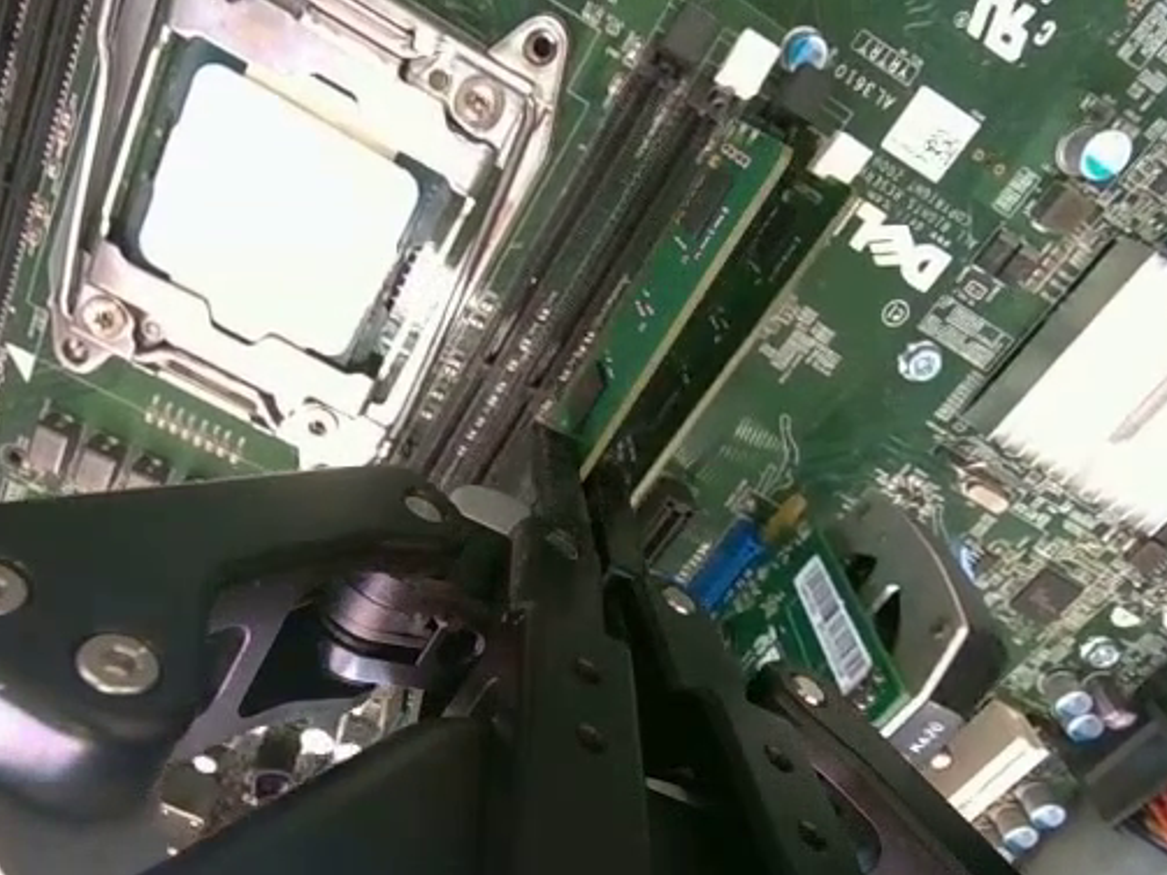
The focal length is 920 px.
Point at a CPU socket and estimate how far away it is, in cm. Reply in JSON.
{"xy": [328, 158], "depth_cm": 16.1}
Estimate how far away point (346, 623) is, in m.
0.113
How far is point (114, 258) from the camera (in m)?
0.172
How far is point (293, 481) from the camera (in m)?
0.109
